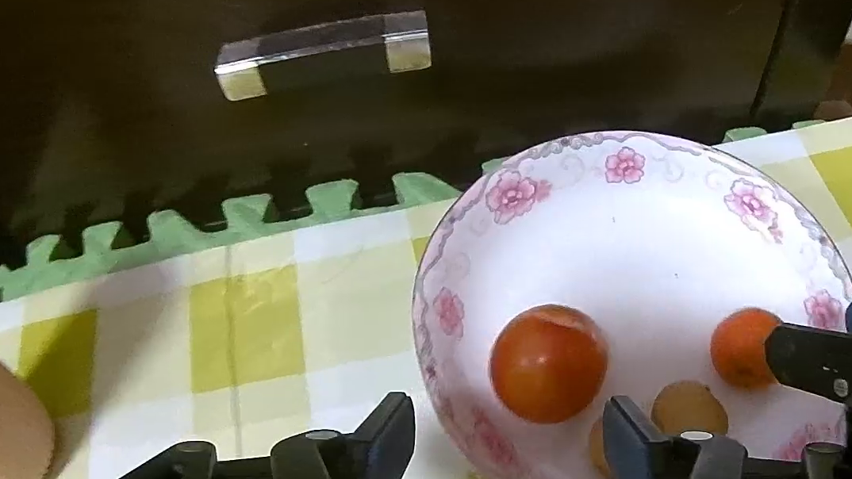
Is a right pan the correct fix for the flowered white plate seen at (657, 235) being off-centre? yes
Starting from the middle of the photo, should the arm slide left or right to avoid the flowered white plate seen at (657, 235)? left
